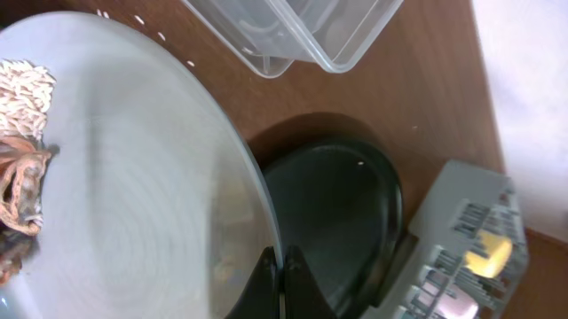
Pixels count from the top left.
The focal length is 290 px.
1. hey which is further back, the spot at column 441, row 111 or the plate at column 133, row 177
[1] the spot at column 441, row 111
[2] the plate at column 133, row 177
[1]
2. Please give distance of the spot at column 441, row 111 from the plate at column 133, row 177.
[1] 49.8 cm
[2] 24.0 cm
[1]
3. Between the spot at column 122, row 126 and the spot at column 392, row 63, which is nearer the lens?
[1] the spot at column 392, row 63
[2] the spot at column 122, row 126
[2]
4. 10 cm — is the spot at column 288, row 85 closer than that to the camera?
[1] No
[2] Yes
[1]
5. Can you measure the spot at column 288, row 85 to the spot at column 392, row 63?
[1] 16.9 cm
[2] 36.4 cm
[1]
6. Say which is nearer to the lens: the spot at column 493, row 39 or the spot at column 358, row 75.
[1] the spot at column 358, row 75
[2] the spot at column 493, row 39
[1]
